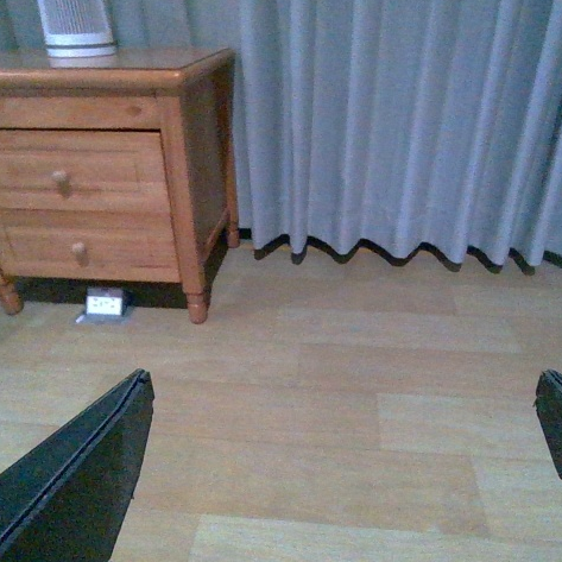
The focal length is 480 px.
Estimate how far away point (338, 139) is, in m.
1.08
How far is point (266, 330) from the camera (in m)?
1.00
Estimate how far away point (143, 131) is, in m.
0.79
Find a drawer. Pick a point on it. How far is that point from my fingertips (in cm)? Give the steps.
Where the fingertips would meet: pixel (340, 388), depth ≈ 10.0 cm
Drawer: pixel (103, 170), depth ≈ 82.0 cm
Ahead = object depth − fingertip depth = 82.0 − 10.0 = 72.0 cm
Right of the fingertips ≈ -35.5 cm
Down from the fingertips ≈ -21.8 cm
Total distance = √(ahead² + right² + down²) = √(72.0² + (-35.5)² + (-21.8)²) = 83.2 cm
